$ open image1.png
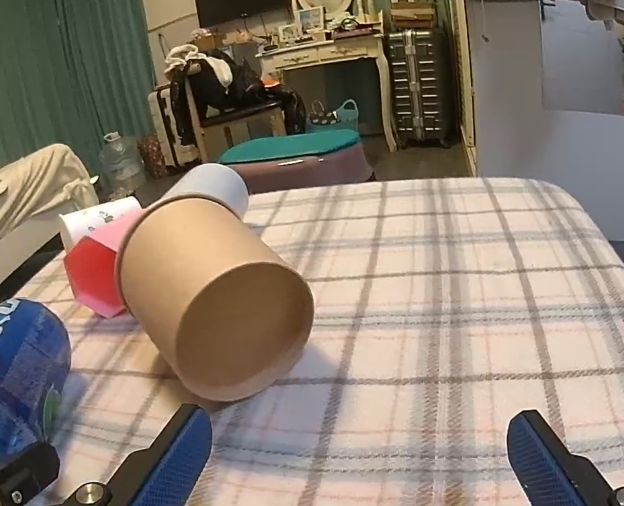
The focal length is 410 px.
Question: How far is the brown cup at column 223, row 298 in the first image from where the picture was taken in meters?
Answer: 0.164 m

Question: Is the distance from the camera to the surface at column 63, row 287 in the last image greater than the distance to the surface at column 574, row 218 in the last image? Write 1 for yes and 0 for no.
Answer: 1

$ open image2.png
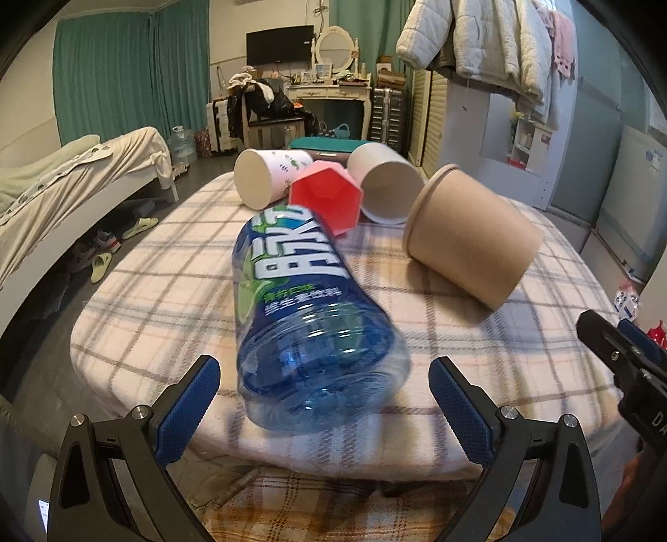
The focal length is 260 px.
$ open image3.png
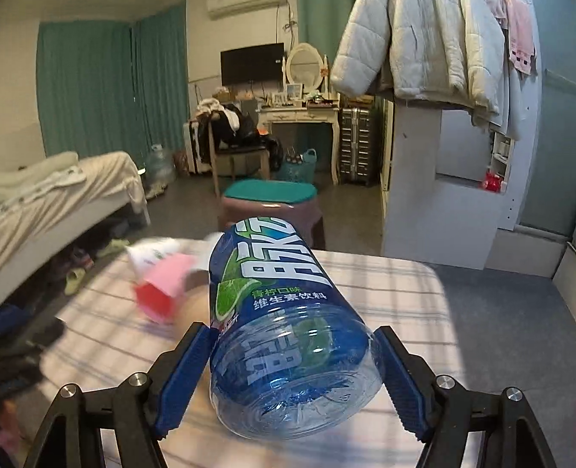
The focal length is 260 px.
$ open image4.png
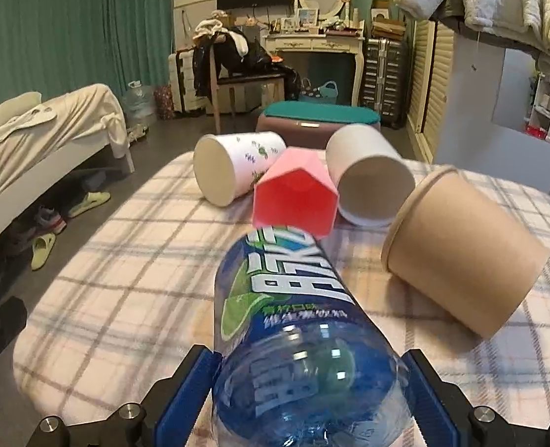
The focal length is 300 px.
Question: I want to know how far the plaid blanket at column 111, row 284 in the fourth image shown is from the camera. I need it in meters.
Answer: 0.221 m

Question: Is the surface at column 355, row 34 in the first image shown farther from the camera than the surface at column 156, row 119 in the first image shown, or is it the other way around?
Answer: the surface at column 156, row 119 in the first image shown

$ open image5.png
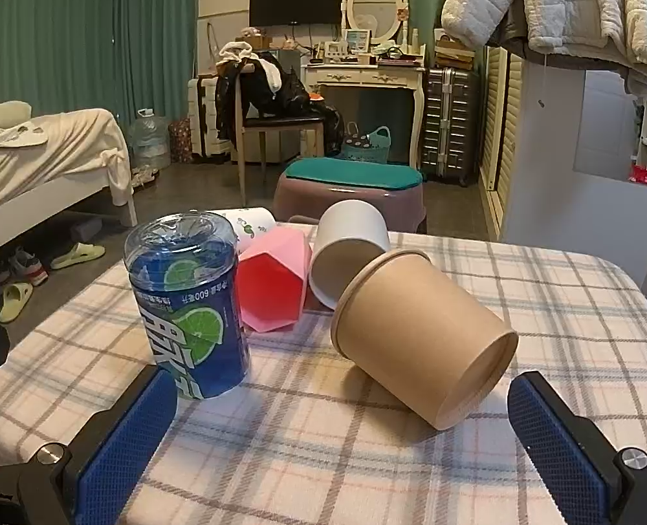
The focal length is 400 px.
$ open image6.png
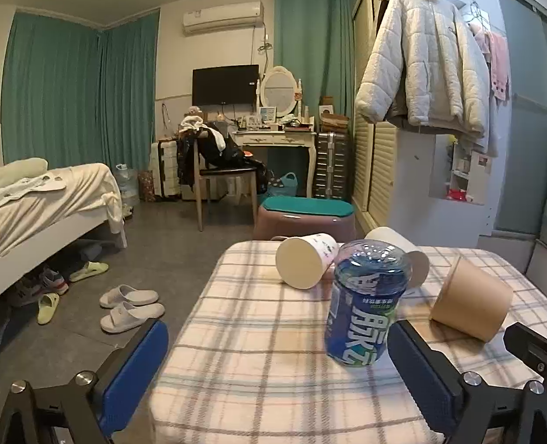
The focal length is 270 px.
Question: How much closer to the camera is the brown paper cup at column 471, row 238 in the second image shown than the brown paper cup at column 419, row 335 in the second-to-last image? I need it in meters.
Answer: 0.063 m

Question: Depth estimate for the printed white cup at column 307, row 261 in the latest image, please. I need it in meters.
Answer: 0.345 m

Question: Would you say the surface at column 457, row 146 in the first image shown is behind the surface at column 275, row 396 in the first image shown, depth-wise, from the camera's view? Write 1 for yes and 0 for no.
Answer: 1

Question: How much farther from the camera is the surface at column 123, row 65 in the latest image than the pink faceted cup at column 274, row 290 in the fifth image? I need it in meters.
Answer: 2.388 m

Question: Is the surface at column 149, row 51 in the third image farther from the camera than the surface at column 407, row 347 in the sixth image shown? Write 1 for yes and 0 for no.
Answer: 1

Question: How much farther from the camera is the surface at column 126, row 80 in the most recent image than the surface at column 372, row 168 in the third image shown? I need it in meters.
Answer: 0.525 m

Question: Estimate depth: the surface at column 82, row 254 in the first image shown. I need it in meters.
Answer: 0.271 m

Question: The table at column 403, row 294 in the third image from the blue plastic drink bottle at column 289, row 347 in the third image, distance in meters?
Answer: 0.303 m

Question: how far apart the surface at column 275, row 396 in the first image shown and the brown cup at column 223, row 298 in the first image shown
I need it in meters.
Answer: 0.059 m

